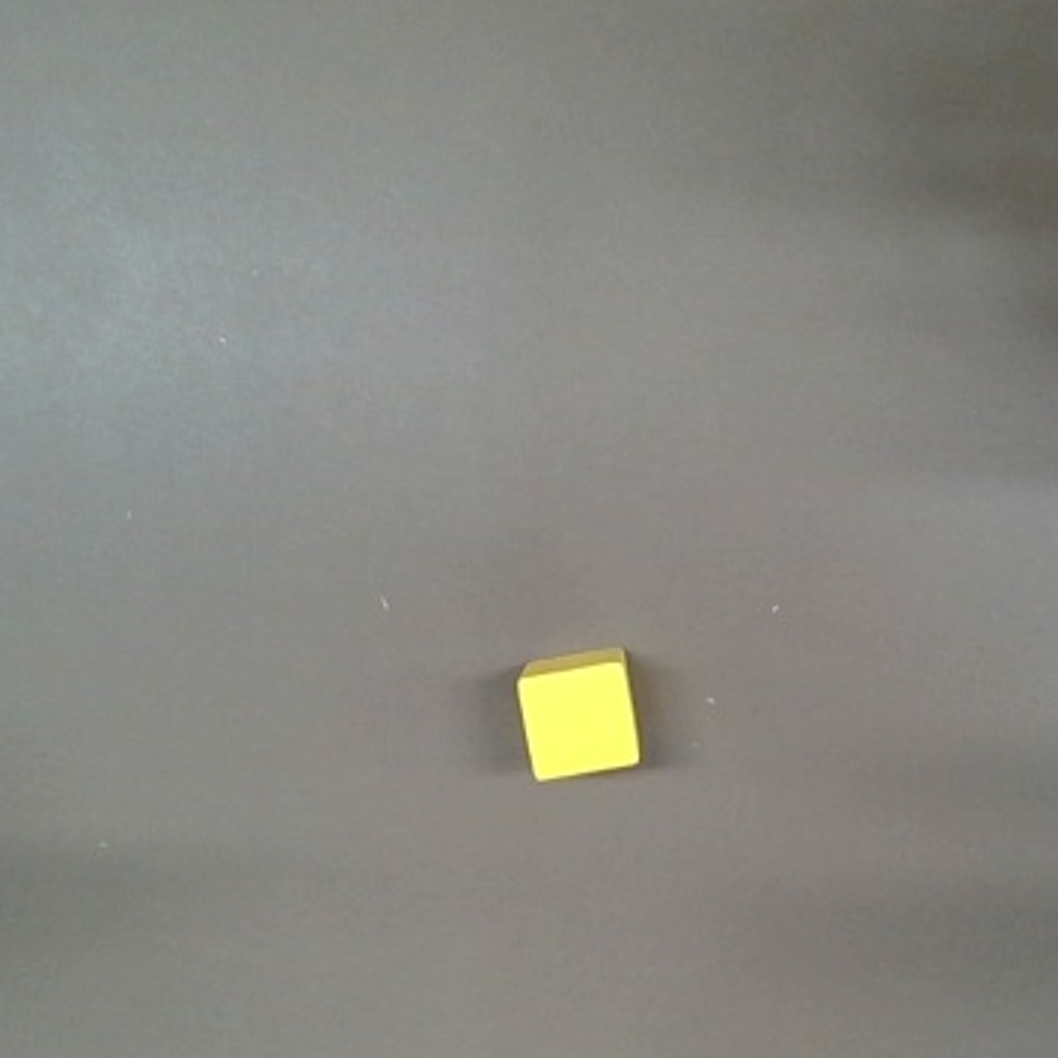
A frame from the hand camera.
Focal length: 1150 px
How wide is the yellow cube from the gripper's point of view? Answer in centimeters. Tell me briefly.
5.1 cm
